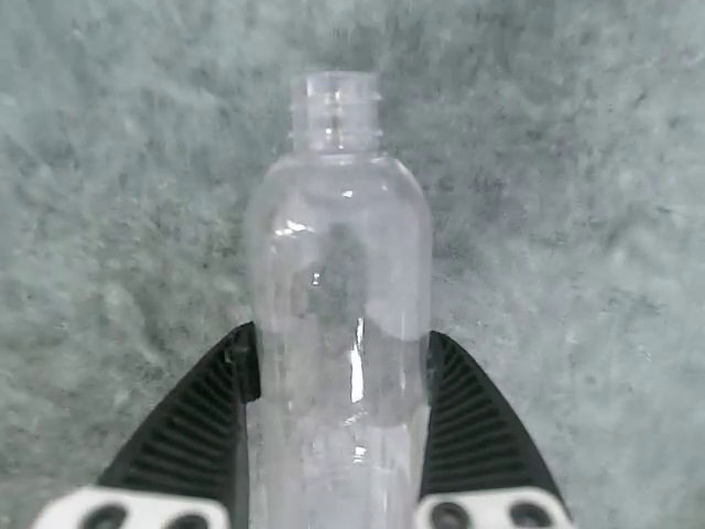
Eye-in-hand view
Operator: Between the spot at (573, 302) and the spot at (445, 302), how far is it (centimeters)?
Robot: Roughly 4.6 cm.
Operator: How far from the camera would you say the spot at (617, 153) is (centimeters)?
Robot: Roughly 16.2 cm.
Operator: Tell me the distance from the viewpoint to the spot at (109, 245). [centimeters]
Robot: Roughly 14.4 cm.
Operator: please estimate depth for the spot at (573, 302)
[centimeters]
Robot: Roughly 17.2 cm.
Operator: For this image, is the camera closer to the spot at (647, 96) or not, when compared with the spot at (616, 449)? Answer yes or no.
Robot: Yes.
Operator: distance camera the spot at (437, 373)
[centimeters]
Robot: Roughly 11.6 cm.
